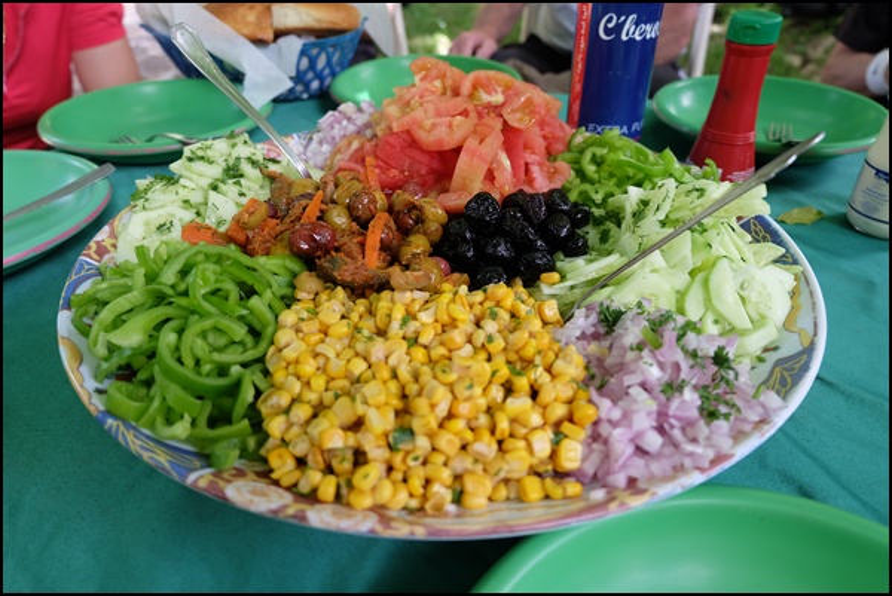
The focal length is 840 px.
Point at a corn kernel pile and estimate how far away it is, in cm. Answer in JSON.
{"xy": [424, 400], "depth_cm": 43.0}
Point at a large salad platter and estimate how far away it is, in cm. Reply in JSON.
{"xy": [463, 350], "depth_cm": 47.1}
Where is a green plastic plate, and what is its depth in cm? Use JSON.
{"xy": [141, 121], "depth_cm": 91.9}
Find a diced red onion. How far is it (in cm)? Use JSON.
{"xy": [645, 407], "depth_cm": 43.2}
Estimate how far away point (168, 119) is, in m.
0.922
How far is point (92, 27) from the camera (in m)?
1.059
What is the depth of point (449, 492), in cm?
41.7
